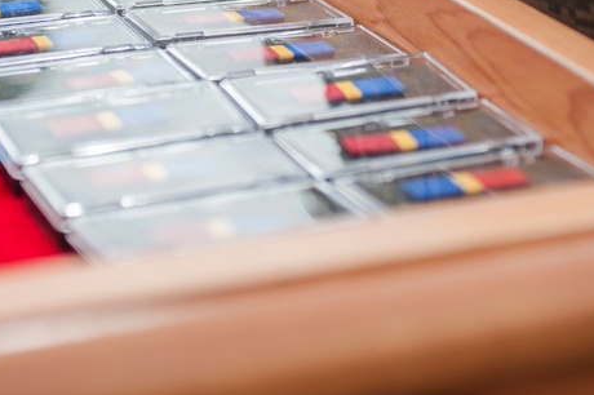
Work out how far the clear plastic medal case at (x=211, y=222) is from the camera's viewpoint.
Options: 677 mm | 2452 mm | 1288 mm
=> 677 mm
